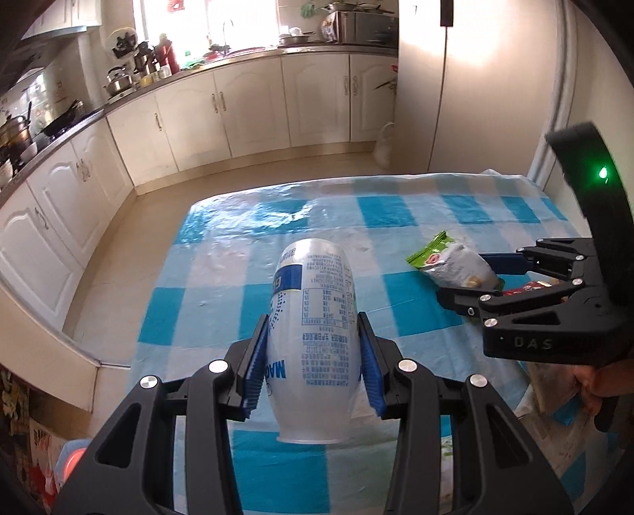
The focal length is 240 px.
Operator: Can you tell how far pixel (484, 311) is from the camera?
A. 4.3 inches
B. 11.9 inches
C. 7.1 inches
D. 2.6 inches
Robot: A
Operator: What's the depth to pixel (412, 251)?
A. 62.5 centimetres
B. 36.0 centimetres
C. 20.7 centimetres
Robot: C
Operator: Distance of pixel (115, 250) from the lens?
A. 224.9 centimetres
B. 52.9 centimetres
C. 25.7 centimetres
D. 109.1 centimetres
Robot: D
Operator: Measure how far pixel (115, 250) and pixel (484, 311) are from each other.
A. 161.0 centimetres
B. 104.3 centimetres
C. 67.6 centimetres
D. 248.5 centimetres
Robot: A
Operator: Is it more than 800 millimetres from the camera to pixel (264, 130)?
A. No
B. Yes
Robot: B
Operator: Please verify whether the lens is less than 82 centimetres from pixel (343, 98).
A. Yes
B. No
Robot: B
